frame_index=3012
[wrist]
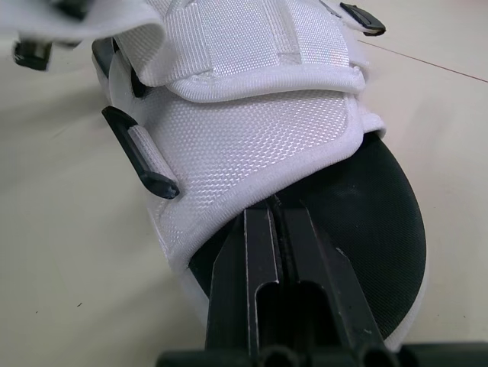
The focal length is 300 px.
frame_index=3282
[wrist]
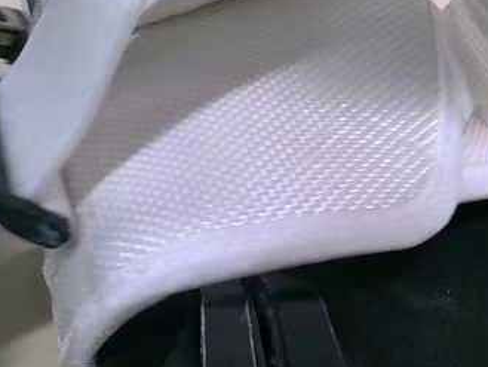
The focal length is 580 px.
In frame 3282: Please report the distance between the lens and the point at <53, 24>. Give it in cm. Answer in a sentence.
The camera sees the point at <53, 24> at a depth of 8.8 cm.

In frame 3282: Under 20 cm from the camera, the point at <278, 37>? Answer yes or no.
Yes

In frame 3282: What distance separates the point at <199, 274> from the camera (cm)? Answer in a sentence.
Measured from the camera, the point at <199, 274> is 8.2 cm away.

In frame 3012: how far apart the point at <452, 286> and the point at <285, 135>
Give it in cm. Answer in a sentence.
Measured point to point, the point at <452, 286> and the point at <285, 135> are 9.4 cm apart.

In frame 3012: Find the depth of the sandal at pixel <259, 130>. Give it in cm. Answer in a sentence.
The sandal at pixel <259, 130> has a depth from the camera of 9.5 cm.

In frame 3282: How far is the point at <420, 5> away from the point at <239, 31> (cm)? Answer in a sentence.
Measured in 3D, the distance from the point at <420, 5> to the point at <239, 31> is 3.7 cm.

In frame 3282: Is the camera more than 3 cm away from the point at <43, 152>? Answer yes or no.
Yes

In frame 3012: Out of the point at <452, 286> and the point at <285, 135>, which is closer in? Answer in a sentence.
Of the point at <452, 286> and the point at <285, 135>, nearest the camera position is the point at <285, 135>.

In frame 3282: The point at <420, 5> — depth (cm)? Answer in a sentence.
The point at <420, 5> is at a depth of 12.0 cm.

